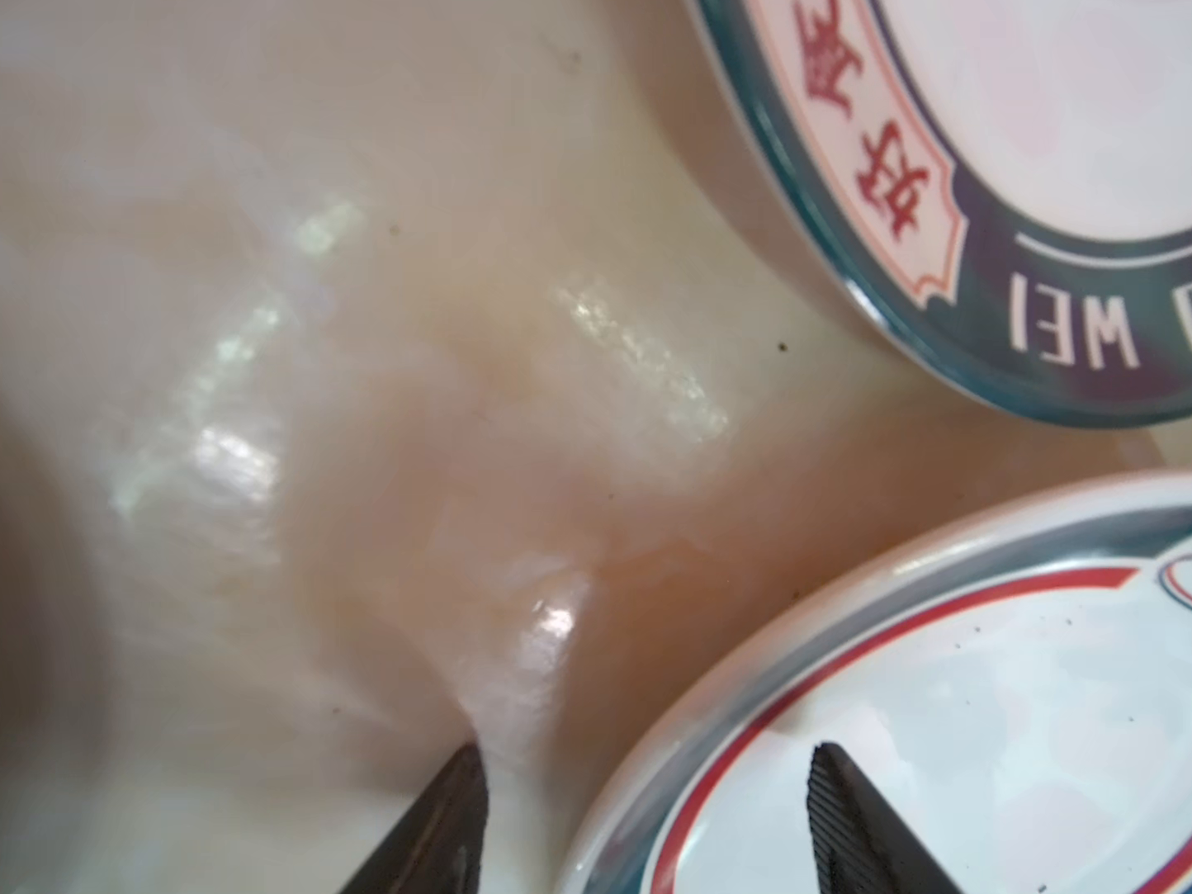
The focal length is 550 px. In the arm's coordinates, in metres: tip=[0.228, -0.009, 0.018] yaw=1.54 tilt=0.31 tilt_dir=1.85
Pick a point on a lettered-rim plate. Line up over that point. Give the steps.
Lettered-rim plate: pixel (1100, 333)
Where the gripper would land: (645, 772)
Gap right in the picture ≈ 0.073 m
Gap up in the picture ≈ 0.066 m
Picture right, in the arm's axes = (cos(yaw), sin(yaw)) = (cos(1.54), sin(1.54)) = (0.031, 1.000)
Picture up, in the arm's axes = (-sin(yaw), cos(yaw)) = (-1.000, 0.031)
Move = gap right · picture right + gap up · picture up = 0.073 · (0.031, 1.000) + 0.066 · (-1.000, 0.031) = (-0.064, 0.075) m
Target = tip + move = (0.228, -0.009) + (-0.064, 0.075) = (0.164, 0.066) m
Distance to move = √((-0.064)² + 0.075²) = 0.099 m
Lined up before moving (within 0.02 m)? 0.099 ≥ 0.02, so no
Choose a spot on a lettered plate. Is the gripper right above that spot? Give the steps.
Lettered plate: pixel (1095, 674)
Where the gripper would land: (645, 772)
Gap right in the picture ≈ 0.095 m
Gap up in the picture ≈ -0.001 m
Picture right, in the arm's axes = (cos(yaw), sin(yaw)) = (cos(1.54), sin(1.54)) = (0.031, 1.000)
Picture up, in the arm's axes = (-sin(yaw), cos(yaw)) = (-1.000, 0.031)
Move = gap right · picture right + gap up · picture up = 0.095 · (0.031, 1.000) + (-0.001) · (-1.000, 0.031) = (0.004, 0.095) m
Target = tip + move = (0.228, -0.009) + (0.004, 0.095) = (0.232, 0.086) m
Distance to move = √(0.004² + 0.095²) = 0.095 m
Lined up (within 0.02 m)? 0.095 ≥ 0.02, so no
